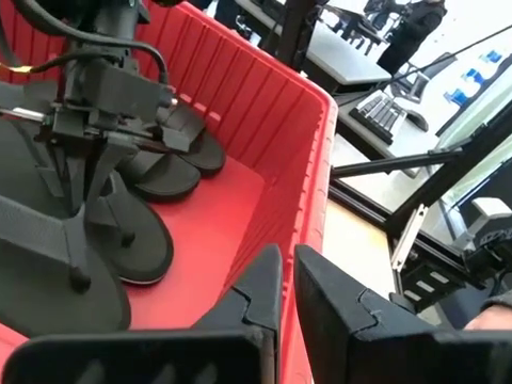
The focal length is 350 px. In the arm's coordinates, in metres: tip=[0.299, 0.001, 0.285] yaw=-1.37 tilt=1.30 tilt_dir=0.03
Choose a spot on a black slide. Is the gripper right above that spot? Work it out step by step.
Black slide: at (37, 282)
Where the gripper would land: below the image
Gap right in the image ≈ -0.092 m
Gap up in the image ≈ 0.110 m
Image right, in the arm's axes = (cos(yaw), sin(yaw)) = (cos(-1.37), sin(-1.37)) = (0.199, -0.980)
Image up, in the arm's axes = (-sin(yaw), cos(yaw)) = (0.980, 0.199)
Move = gap right × image right + gap up × image up = -0.092 × (0.199, -0.980) + 0.110 × (0.980, 0.199) = (0.089, 0.112) m
Goal = tip + move = (0.299, 0.001) + (0.089, 0.112) = (0.388, 0.113) m
Length of the move = √(0.089² + 0.112²) = 0.143 m
Lined up (within 0.02 m)? 0.143 ≥ 0.02, so no
